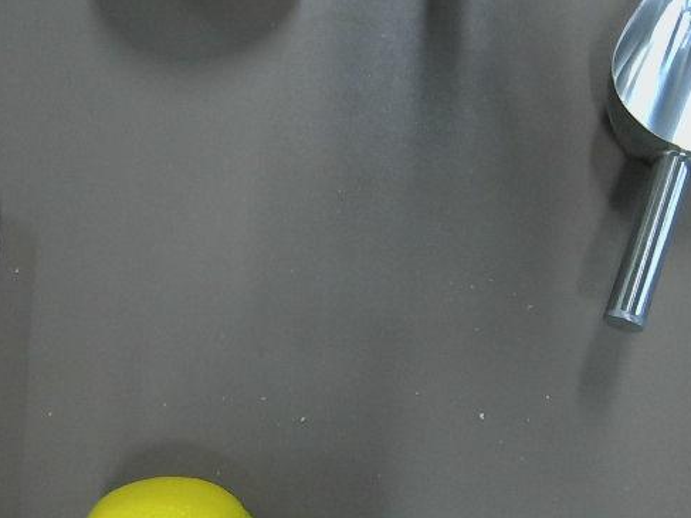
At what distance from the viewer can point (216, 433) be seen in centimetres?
36.0

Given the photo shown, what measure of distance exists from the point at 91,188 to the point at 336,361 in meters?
0.179

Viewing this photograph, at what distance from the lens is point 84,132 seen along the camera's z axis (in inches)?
15.78

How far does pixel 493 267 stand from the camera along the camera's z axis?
36.7 cm

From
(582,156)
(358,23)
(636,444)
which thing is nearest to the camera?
(636,444)

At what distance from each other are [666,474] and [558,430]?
5.9 centimetres

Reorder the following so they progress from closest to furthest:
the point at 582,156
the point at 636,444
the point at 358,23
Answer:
the point at 636,444, the point at 582,156, the point at 358,23

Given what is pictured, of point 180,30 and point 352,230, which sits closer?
point 352,230

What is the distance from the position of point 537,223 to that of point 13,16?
1.143 ft

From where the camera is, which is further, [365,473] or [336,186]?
[336,186]

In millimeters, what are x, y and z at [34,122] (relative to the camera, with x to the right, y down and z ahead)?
(-189, -83, 404)

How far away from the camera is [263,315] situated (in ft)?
1.218

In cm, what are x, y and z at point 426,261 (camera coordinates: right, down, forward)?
(4.6, 0.2, 37.0)

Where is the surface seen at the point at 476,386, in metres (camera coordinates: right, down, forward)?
(0.071, 0.070, 0.355)

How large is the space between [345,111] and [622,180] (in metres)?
0.165

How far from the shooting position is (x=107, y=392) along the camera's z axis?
14.53 inches

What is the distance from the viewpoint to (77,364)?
1.225ft

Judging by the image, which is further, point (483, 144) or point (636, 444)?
point (483, 144)

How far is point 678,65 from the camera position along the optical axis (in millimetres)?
358

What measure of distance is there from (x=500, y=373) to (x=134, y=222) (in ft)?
0.744

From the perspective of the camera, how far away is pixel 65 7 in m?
0.419

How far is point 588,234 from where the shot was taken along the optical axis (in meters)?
0.367

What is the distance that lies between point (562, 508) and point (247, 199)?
9.55 inches
